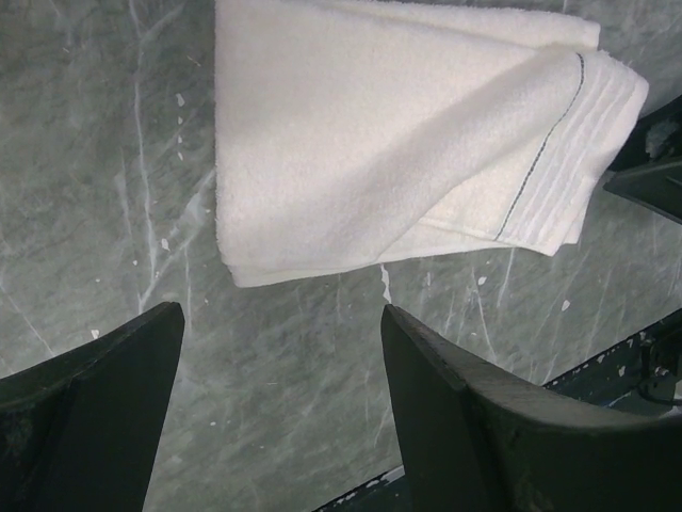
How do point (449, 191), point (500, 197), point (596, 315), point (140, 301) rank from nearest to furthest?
1. point (140, 301)
2. point (449, 191)
3. point (500, 197)
4. point (596, 315)

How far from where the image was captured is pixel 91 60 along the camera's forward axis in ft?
0.739

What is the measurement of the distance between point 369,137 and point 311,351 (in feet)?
0.500

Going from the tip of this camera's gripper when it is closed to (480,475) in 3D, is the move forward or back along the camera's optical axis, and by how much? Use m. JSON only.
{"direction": "back", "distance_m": 0.078}

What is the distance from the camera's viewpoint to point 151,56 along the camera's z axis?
9.36 inches

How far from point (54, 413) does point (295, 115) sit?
226 millimetres

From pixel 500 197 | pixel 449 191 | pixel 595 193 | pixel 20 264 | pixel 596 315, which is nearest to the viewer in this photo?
pixel 20 264

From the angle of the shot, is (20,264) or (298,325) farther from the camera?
(298,325)

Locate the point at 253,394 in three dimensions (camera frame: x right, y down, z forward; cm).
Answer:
(-6.2, 9.6, 31.6)

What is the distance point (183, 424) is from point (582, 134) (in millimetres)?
347

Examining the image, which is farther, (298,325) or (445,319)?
(445,319)

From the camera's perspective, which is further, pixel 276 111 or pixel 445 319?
pixel 445 319

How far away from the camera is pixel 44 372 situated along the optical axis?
0.082m

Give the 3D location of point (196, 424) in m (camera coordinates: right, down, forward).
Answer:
(-0.098, 0.114, 0.303)

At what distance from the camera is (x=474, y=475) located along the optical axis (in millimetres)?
72

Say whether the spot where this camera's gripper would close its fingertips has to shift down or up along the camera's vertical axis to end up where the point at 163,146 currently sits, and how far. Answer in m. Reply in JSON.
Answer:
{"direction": "up", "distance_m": 0.080}

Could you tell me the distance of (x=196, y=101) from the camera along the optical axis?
0.832ft

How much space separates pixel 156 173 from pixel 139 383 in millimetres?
177

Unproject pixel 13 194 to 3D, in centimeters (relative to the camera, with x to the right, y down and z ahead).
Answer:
(-17.1, -3.2, 22.4)

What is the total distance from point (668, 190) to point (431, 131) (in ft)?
0.593

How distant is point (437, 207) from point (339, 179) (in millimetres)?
81

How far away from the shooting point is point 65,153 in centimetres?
23.0

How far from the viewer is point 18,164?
0.222 meters

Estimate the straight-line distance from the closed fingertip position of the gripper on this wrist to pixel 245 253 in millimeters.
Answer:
129

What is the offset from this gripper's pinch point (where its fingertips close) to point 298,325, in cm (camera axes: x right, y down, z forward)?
(-1.0, 3.0, 17.0)

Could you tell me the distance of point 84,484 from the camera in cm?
7.8

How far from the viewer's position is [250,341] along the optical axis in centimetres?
30.5
